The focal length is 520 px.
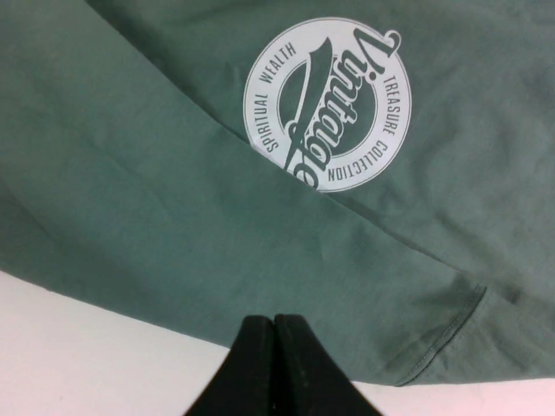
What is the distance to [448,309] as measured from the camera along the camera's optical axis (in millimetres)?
268

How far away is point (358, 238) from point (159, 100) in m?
0.117

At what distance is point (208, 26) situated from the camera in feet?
0.824

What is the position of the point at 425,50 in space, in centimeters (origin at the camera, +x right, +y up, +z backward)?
(7.1, 7.6, -25.8)

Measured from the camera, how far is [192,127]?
252mm

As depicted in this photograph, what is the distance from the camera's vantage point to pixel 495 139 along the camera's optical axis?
0.263 metres

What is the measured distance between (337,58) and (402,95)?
0.120 feet

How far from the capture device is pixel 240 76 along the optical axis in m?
0.253

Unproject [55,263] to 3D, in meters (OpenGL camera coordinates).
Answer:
(-0.108, -0.027, -0.252)

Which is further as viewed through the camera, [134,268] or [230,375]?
[134,268]

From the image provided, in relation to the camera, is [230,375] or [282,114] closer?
[230,375]

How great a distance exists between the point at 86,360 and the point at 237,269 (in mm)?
88

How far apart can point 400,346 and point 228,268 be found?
96 millimetres

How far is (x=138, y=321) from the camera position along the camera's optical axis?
25.9 cm

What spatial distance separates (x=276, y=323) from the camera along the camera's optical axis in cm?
10.9

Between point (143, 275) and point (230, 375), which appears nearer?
point (230, 375)

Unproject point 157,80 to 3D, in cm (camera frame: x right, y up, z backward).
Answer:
(-5.7, 6.0, -24.7)

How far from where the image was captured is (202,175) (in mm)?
254

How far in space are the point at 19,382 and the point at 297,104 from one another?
19.5 centimetres

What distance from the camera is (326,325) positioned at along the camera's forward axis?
10.39 inches

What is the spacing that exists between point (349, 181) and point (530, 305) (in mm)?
111
